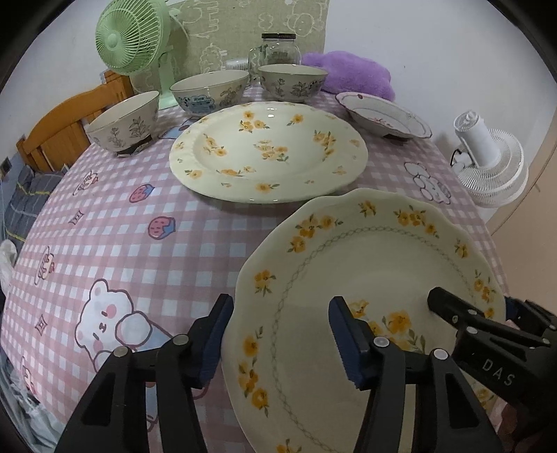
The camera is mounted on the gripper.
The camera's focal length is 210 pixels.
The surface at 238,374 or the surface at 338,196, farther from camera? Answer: The surface at 338,196 is farther.
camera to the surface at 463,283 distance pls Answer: Around 13.0 cm.
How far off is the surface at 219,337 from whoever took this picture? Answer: It's about 8.9 cm away.
